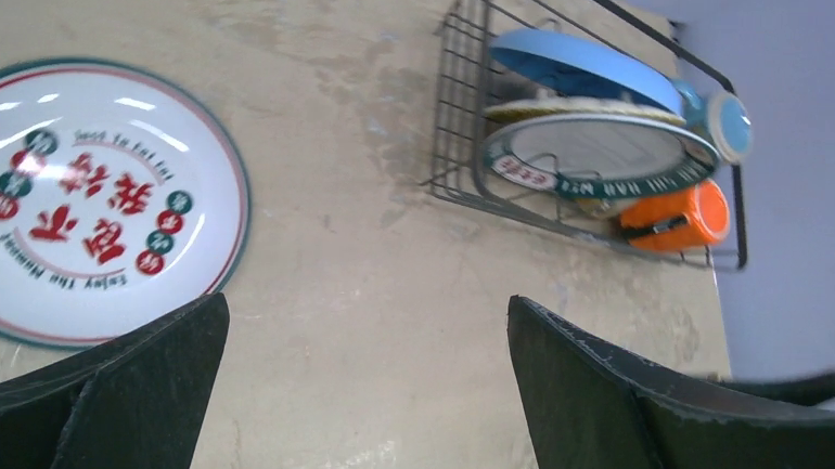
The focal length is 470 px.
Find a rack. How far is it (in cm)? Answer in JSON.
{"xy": [464, 183], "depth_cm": 49.8}
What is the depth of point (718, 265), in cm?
76.0
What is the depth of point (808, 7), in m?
0.666
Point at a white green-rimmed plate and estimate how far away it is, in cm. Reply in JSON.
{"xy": [87, 185], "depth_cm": 32.6}
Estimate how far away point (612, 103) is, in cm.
37.9
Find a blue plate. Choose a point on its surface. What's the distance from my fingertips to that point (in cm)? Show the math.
Where the fingertips would meet: pixel (365, 303), depth ≈ 14.8 cm
Blue plate: pixel (576, 66), depth ≈ 38.0 cm
Ahead = object depth − fingertip depth = 38.0 − 14.8 = 23.2 cm
Right of the fingertips ≈ 16.1 cm
Down from the fingertips ≈ -15.5 cm
Distance = √(ahead² + right² + down²) = √(23.2² + 16.1² + (-15.5)²) = 32.2 cm
